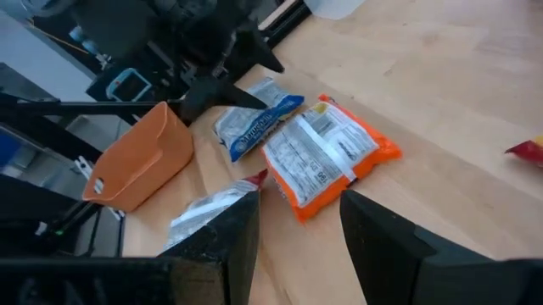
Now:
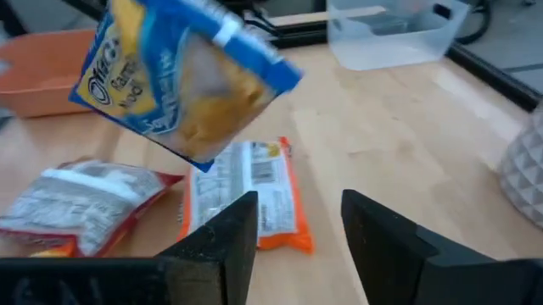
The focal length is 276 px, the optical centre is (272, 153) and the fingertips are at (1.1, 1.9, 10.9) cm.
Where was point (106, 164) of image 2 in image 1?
[206, 196]
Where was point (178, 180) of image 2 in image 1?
[265, 175]
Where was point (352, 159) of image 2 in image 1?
[390, 76]
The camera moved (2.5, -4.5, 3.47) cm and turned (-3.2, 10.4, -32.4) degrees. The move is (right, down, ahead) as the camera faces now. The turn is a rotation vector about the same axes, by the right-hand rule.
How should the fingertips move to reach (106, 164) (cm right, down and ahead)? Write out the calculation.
Same point in image 1: (206, 196)
Lens distortion: small
Corrected for the turn = (206, 196) rotated by (3.2, -10.4, 32.4) degrees = (143, 124)
Shift in y = 124 − 164 = -40 px
Pixels from centre = 124 − 153 = -29 px
Depth = (focal length × move down − pixels from centre × move ahead) / shift = (276 × (-4.5) − (-29) × 3.47) / (-40) = (-1242 − (-100.63)) / (-40) = -1141.37 / (-40) = 28.5 cm
Right of the camera ≈ -17.3 cm
Down from the camera ≈ 1.2 cm
From the fingertips = (right, down, depth) − fingertips = (-17.3, 1.2, 28.5) − (1.1, 1.9, 10.9) = (-18.4, -0.7, 17.6) cm
Between the fingers? no
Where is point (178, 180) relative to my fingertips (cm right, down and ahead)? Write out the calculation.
Same point in image 1: (265, 175)
Lens distortion: small
Corrected for the turn = (265, 175) rotated by (3.2, -10.4, 32.4) degrees = (210, 139)
Shift in y = 139 − 180 = -41 px
Pixels from centre = 139 − 153 = -14 px
Depth = (focal length × move down − pixels from centre × move ahead) / shift = (276 × (-4.5) − (-14) × 3.47) / (-41) = (-1242 − (-48.58)) / (-41) = -1193.42 / (-41) = 29.1 cm
Right of the camera = (x − centre x) × depth / focal length = (178 − 272) × 29.1 / 276 = -9.9 cm
Down from the camera = (y − centre y) × depth / focal length = (180 − 153) × 29.1 / 276 = 2.8 cm
From the fingertips = (right, down, depth) − fingertips = (-9.9, 2.8, 29.1) − (1.1, 1.9, 10.9) = (-11.0, 0.9, 18.2) cm
Between the fingers? no
